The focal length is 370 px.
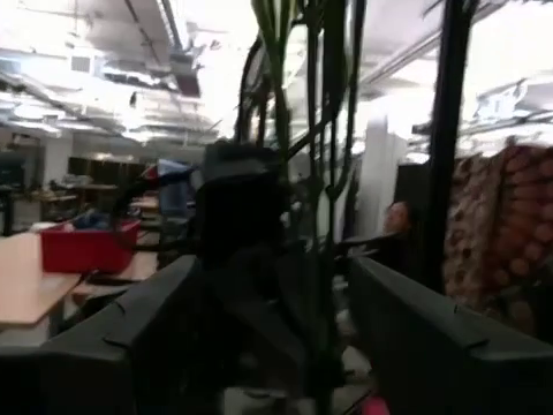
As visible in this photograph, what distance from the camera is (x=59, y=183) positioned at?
482.4cm

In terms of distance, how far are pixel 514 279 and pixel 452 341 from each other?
2.87 m

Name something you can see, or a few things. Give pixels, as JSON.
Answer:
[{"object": "stems", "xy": [317, 173]}]

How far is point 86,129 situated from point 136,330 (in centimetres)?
563.3

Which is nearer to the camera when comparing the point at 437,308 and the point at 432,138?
the point at 437,308

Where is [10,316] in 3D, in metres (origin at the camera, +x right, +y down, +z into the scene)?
(-0.914, 0.376, 1.198)

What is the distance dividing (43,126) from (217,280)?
225.18 inches

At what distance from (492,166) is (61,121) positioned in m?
5.02

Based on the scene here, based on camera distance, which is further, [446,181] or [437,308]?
[446,181]

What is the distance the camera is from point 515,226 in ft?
8.25

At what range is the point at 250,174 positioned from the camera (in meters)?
0.21

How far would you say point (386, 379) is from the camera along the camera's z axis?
86 mm

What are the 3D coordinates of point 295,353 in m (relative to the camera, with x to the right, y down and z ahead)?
(0.007, 0.054, 0.138)

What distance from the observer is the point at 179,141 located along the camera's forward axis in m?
5.18

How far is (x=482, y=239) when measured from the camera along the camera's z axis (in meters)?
2.80

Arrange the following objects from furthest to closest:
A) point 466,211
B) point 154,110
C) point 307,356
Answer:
1. point 154,110
2. point 466,211
3. point 307,356

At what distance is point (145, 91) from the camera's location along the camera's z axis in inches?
197.06

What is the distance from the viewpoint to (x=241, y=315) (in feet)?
0.55
